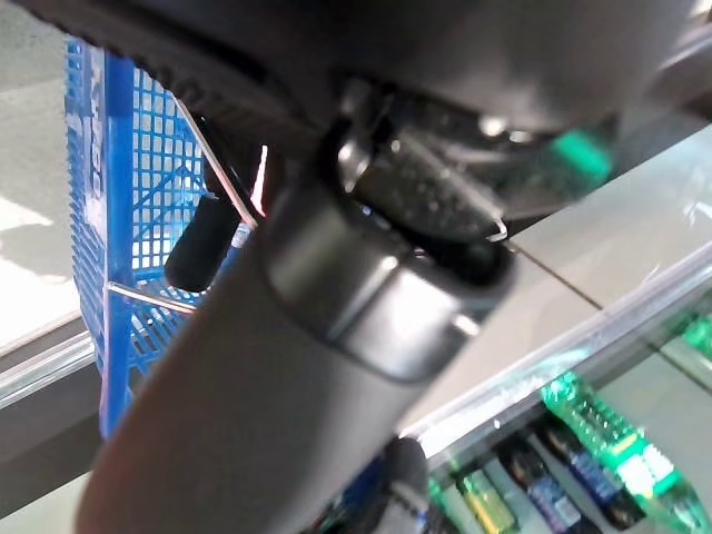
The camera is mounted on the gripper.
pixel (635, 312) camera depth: 16.7 in
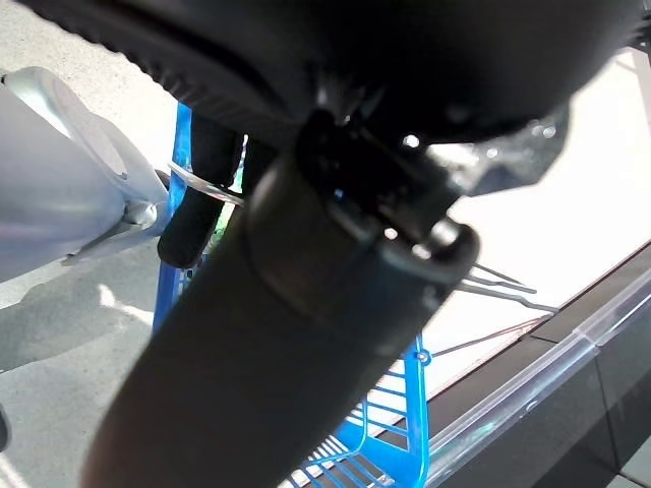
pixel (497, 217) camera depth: 23.4 in
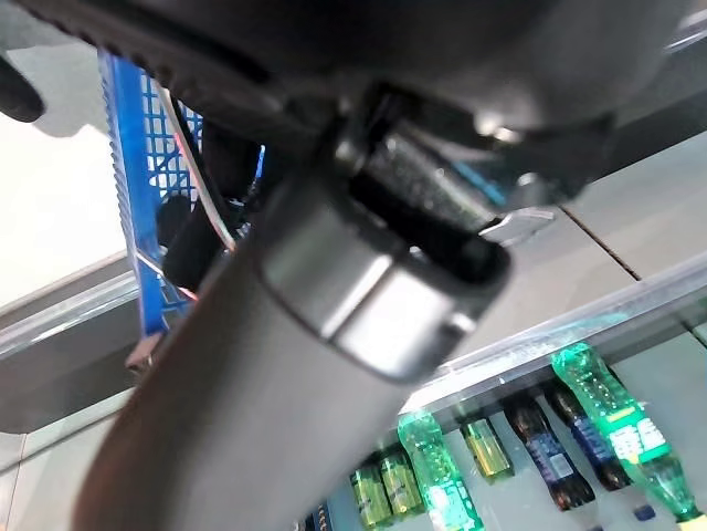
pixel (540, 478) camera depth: 22.6 in
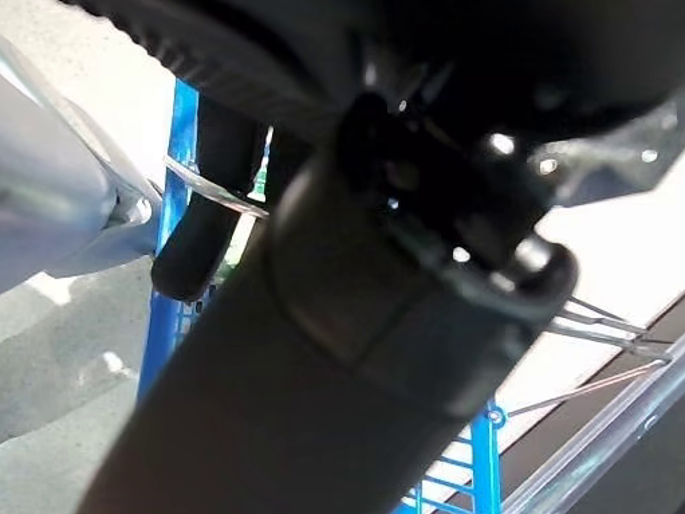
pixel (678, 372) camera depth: 19.4 in
